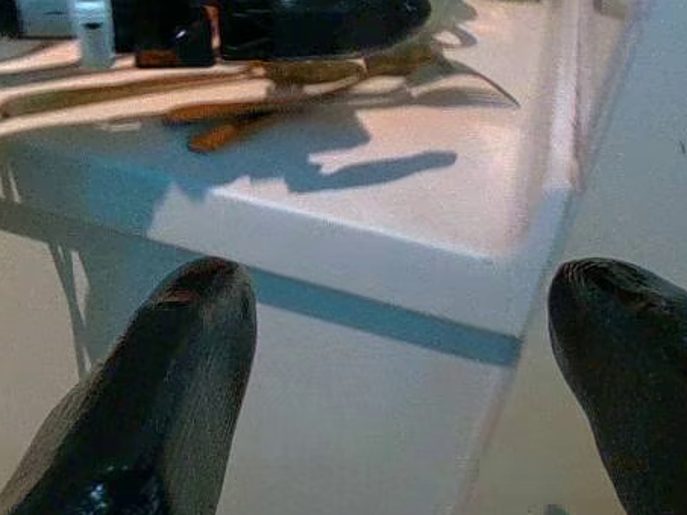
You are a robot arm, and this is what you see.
> the camera and pixel (267, 134) more than 20 cm apart? (Y/N)
Y.
> Quick one: depth of pixel (2, 333)? Give it in cm.
39.5
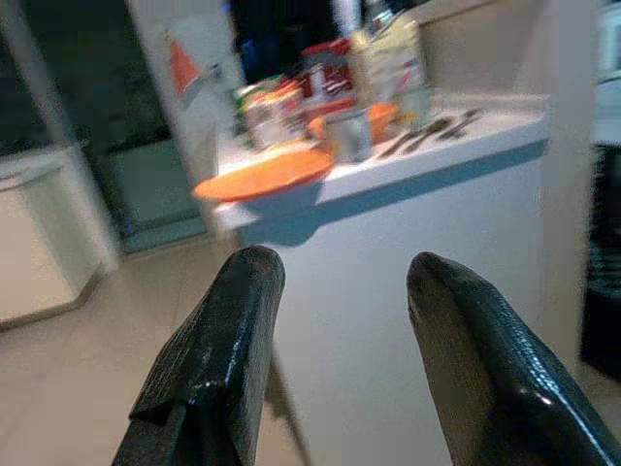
> the camera and pixel (325, 154) more than 30 cm apart? (Y/N)
Y.
> Quick one: depth of pixel (251, 256)? Give it in cm.
8.9
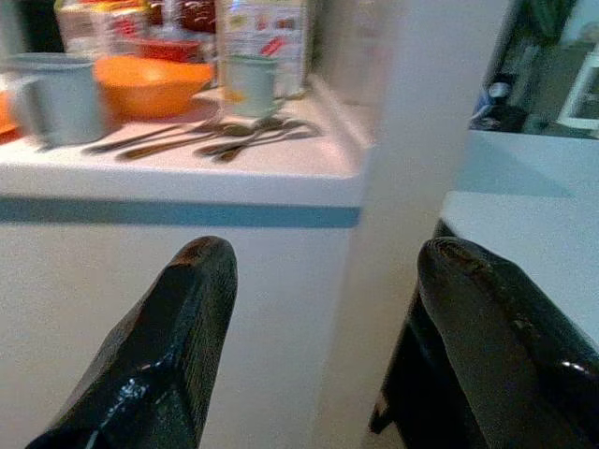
> the camera and pixel (299, 265) more than 70 cm apart? (Y/N)
N.
> Quick one: depth of pixel (70, 111)? Give it in cm.
38.4
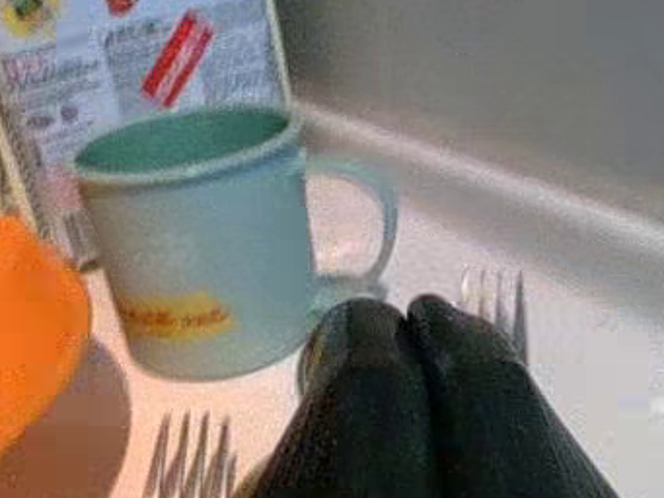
> the camera and pixel (367, 308) more than 5.1 cm apart? (Y/N)
Y.
> Quick one: depth of pixel (217, 255)? Give it in cm.
26.1
